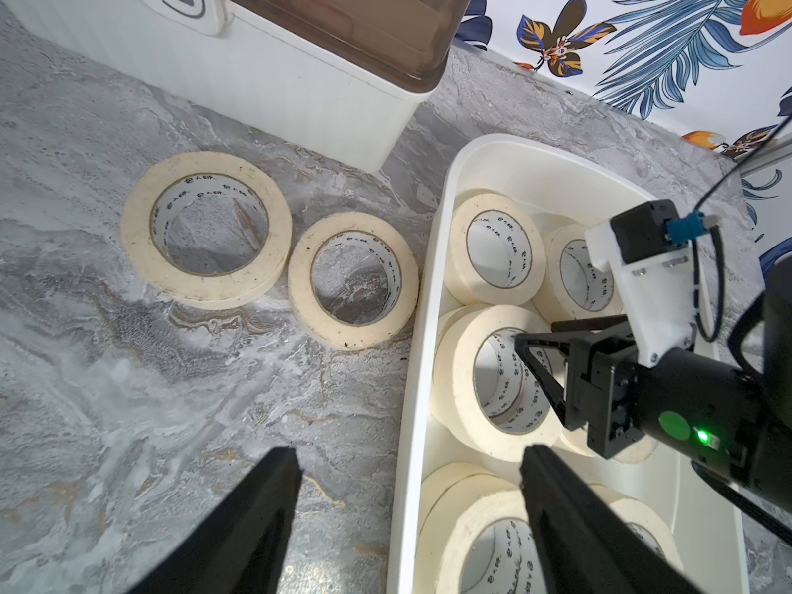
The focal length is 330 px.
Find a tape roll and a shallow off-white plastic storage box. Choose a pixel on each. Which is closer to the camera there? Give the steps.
Tape roll: pixel (191, 176), depth ≈ 26.1 cm
Shallow off-white plastic storage box: pixel (323, 73), depth ≈ 23.4 cm
Compare the depths: 23.4 < 26.1
Closer to the camera: shallow off-white plastic storage box
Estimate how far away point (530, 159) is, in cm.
33.6
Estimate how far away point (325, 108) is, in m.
0.266
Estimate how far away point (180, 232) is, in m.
0.280
